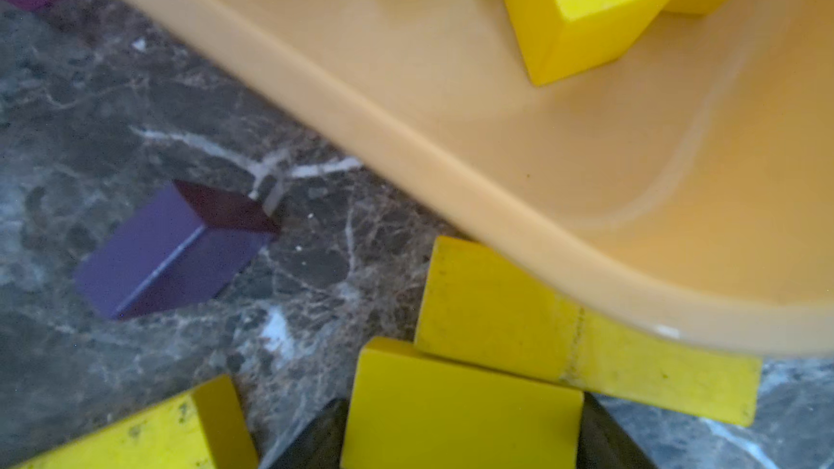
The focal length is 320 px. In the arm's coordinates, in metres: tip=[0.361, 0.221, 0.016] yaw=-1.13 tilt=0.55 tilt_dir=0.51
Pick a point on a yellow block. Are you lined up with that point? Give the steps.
Yellow block: pixel (459, 425)
Going straight down, the gripper lands at: (461, 410)
Error right in the picture ~ 0.000 m
Error up in the picture ~ 0.002 m
Picture right, in the arm's axes = (cos(yaw), sin(yaw)) = (cos(-1.13), sin(-1.13)) = (0.427, -0.904)
Picture up, in the arm's axes = (-sin(yaw), cos(yaw)) = (0.904, 0.427)
Move = error right * picture right + error up * picture up = 0.000 * (0.427, -0.904) + 0.002 * (0.904, 0.427) = (0.002, 0.001) m
Goal = tip + move = (0.361, 0.221) + (0.002, 0.001) = (0.363, 0.222) m
Length of the move = sqrt(0.002**2 + 0.001**2) = 0.002 m
Lined up (within 0.02 m)? 0.002 < 0.02, so yes
